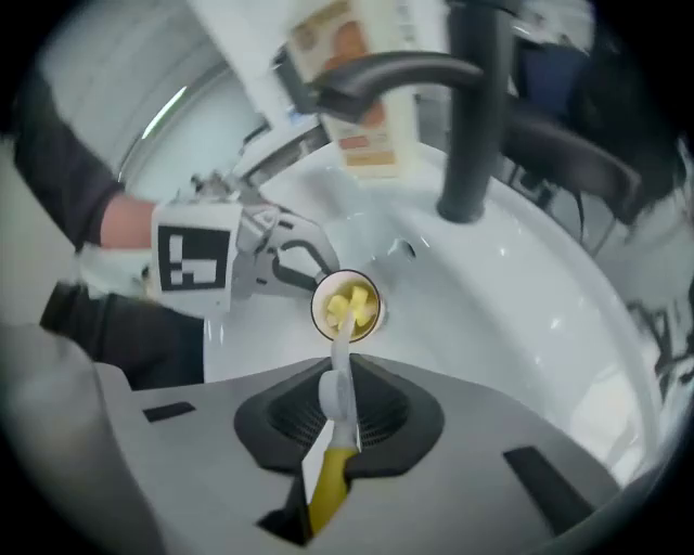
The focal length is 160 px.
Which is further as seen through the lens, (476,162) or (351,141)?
(351,141)

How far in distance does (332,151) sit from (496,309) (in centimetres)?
38.9

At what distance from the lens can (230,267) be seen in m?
0.116

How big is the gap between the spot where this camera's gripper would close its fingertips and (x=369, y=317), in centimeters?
7.4

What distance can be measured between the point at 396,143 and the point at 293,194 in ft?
0.801

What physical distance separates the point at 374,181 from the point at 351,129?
0.071 metres

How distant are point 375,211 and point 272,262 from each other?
140mm

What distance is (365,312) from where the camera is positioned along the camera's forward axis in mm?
172

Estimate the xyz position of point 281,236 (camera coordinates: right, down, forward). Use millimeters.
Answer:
(-64, -38, 157)

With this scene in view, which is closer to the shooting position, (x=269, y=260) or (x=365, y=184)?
(x=269, y=260)

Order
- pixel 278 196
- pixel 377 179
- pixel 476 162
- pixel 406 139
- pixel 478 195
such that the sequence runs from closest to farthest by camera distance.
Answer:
pixel 476 162, pixel 478 195, pixel 406 139, pixel 377 179, pixel 278 196

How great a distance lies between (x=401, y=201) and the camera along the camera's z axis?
6.51 inches

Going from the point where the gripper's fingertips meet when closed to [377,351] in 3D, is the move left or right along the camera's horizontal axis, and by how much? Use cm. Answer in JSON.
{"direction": "right", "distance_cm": 5.2}

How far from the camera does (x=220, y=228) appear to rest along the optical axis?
100 mm

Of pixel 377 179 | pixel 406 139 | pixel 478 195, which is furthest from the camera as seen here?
pixel 377 179

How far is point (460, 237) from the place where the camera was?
0.122 metres

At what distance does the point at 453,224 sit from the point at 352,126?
15.0 cm

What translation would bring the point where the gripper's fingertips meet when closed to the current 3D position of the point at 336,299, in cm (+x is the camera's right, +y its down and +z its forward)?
(-0.3, -2.6, 7.1)

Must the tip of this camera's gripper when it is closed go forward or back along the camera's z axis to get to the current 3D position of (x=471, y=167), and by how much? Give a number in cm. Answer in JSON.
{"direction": "back", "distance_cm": 2.1}

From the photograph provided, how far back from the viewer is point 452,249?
0.402ft

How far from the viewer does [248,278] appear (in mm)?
155

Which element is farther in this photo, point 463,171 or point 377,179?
point 377,179

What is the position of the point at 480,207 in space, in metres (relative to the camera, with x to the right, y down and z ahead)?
(0.119, -0.059, 0.114)

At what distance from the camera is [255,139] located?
1.417m

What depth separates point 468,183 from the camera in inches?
3.80

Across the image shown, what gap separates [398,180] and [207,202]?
19.6 centimetres

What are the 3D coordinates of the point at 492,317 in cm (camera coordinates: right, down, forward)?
(10.8, 3.1, 9.4)
